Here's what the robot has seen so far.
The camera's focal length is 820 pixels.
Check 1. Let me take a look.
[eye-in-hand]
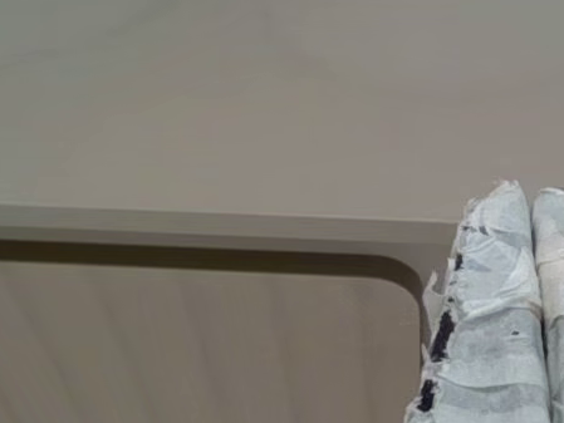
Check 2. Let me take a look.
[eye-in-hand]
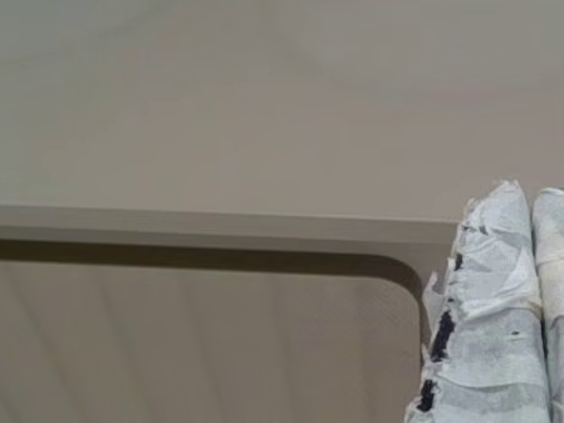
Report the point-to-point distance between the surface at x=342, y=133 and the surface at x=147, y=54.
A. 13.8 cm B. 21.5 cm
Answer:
A
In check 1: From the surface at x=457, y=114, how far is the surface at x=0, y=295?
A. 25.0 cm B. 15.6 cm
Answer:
A
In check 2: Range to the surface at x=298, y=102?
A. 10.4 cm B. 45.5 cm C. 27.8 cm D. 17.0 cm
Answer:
B
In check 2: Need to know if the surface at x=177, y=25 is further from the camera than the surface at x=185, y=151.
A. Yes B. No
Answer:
A
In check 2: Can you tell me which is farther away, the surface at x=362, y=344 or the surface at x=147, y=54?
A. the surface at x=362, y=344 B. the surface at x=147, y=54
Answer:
B
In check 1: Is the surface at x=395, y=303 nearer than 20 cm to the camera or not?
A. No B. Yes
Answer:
A
